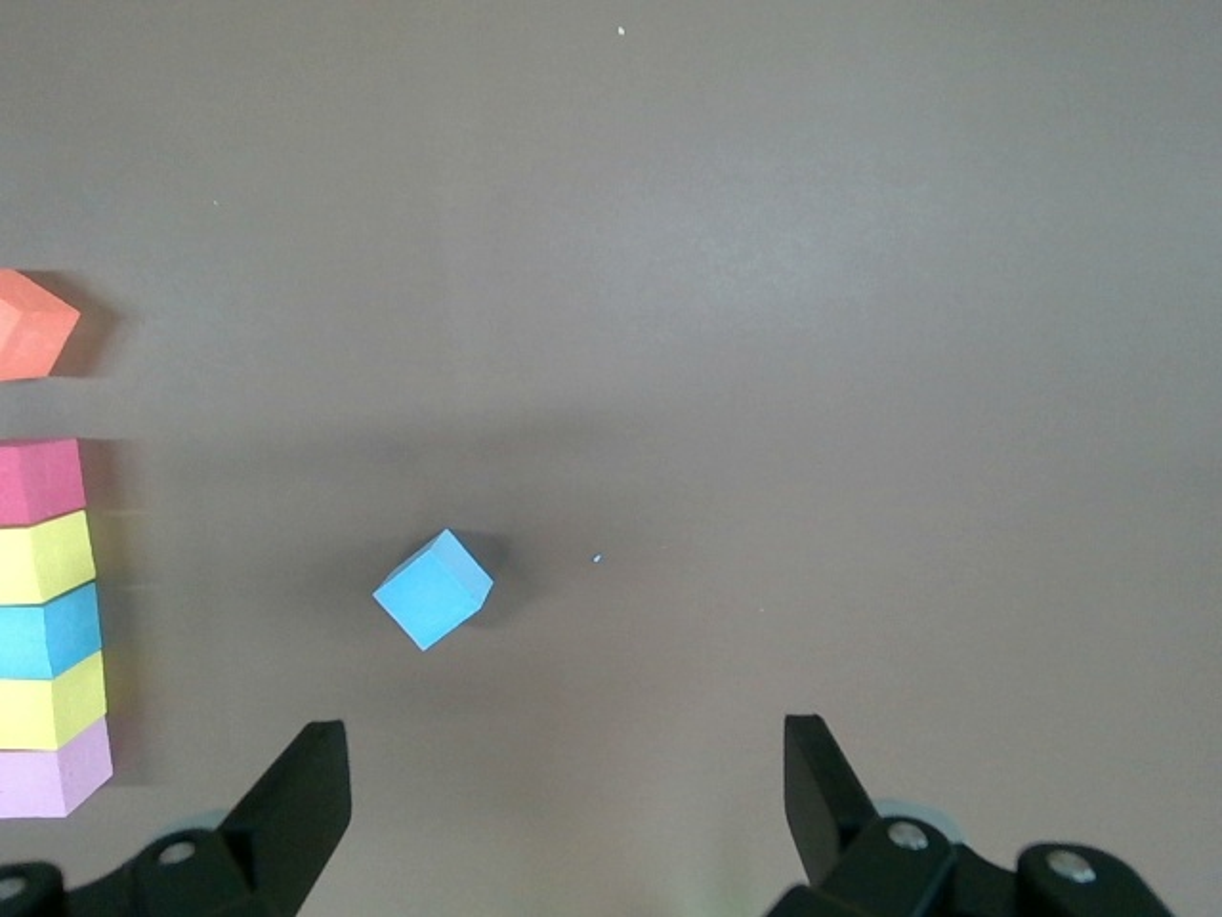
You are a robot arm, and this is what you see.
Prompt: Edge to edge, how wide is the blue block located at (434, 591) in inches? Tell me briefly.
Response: About 2.9 inches, judging by the image.

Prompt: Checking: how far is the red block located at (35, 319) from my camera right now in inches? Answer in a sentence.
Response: It's 21.5 inches away.

